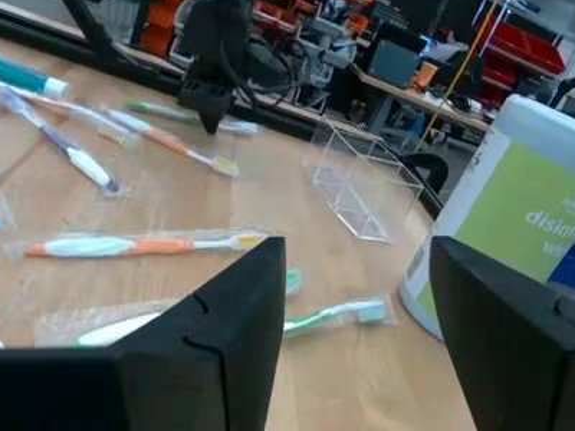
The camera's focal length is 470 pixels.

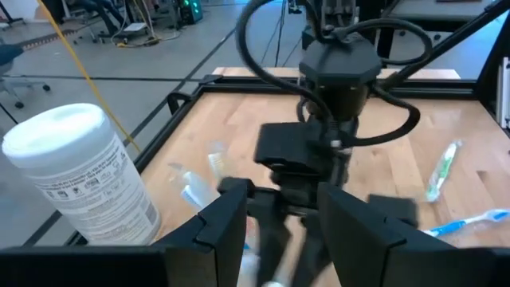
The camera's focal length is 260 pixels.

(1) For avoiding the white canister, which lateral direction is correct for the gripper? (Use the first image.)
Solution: Left
